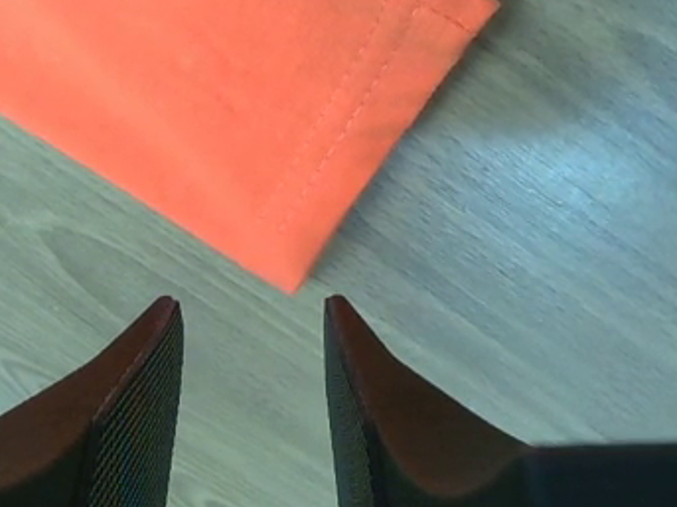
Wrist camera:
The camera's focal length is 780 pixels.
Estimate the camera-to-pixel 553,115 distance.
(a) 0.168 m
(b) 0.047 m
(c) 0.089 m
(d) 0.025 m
a
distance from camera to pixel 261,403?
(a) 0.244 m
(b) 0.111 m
a
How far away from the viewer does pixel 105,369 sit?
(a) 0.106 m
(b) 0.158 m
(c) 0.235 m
a
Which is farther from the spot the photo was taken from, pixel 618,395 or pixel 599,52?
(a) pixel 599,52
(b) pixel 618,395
b
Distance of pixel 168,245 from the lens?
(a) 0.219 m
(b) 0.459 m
a
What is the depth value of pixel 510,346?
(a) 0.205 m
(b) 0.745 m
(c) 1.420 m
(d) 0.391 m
a
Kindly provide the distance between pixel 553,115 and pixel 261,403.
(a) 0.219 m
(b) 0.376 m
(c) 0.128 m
c
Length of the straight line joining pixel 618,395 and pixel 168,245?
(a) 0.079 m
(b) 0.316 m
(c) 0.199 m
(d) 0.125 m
d
